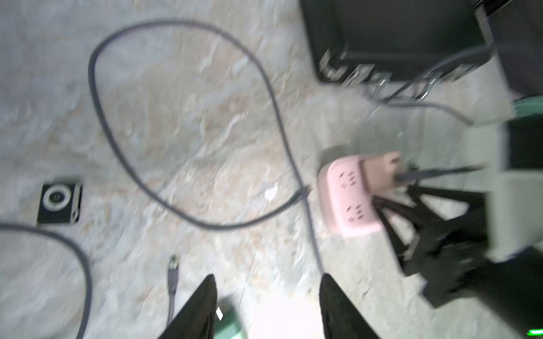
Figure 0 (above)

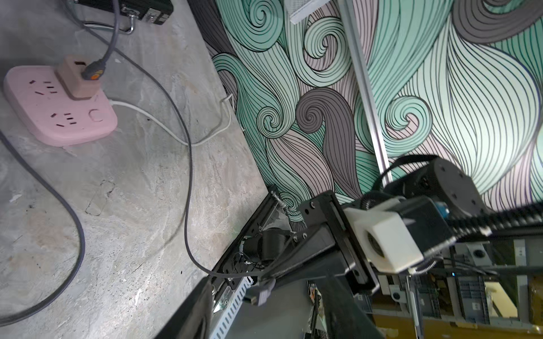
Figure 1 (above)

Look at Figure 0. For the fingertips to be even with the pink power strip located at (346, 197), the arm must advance 14.6 cm.
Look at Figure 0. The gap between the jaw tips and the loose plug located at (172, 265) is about 17.1 cm.
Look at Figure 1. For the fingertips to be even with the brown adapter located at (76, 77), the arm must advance 21.4 cm.
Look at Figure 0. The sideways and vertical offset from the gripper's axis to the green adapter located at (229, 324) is 4.1 cm left and 13.9 cm down.
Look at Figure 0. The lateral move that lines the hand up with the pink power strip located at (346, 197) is 10.3 cm right.
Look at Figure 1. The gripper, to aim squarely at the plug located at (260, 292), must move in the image down.
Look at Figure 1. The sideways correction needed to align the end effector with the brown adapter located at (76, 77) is 25.1 cm left.
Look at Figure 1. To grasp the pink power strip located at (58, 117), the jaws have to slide left.
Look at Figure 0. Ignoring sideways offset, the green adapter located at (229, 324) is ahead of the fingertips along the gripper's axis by 5.0 cm.
